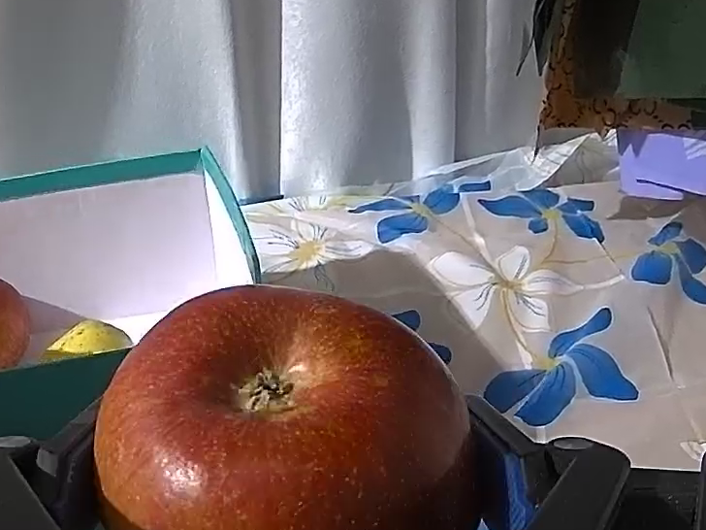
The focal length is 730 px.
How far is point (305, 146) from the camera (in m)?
0.609
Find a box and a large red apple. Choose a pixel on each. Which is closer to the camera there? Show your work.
Box: at (120, 241), depth ~ 44.4 cm
Large red apple: at (287, 447), depth ~ 8.9 cm
Comparison: 8.9 < 44.4
Answer: large red apple
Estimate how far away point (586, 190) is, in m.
0.596
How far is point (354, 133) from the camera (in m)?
0.604
